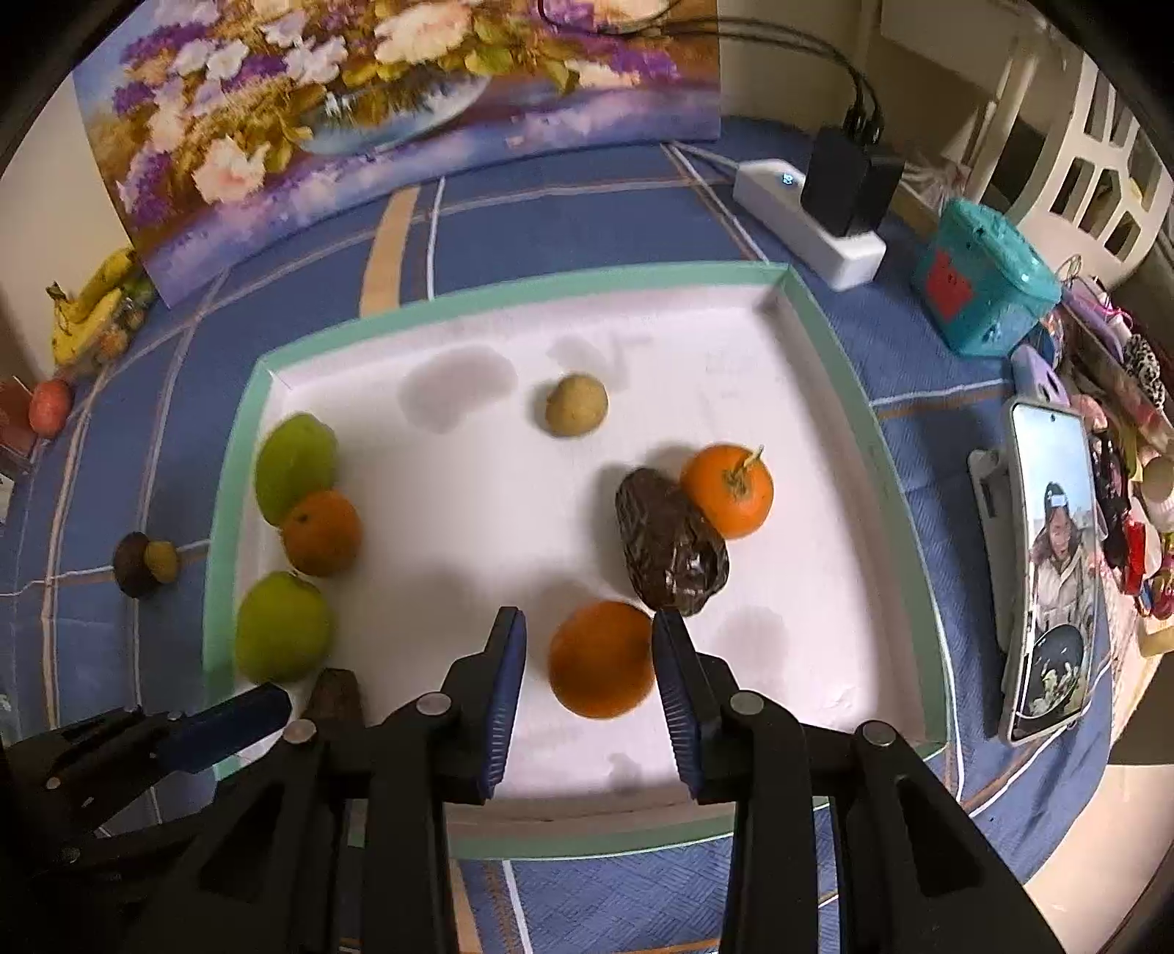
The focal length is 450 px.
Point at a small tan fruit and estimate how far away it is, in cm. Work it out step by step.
Location: (574, 402)
Edges: (576, 373), (576, 436)
Size in the image = 436 - 373 = 63 px
True size ≈ 2.5 cm
Depth = focal length * true size / size in the image = 450 * 2.5 / 63 = 17.9 cm
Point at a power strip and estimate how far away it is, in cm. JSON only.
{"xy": [807, 221], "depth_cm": 21.6}
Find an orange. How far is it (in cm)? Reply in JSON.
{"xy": [602, 658], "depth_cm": 11.5}
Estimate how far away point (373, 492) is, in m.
0.190
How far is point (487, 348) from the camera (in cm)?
21.5
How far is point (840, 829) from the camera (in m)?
0.054
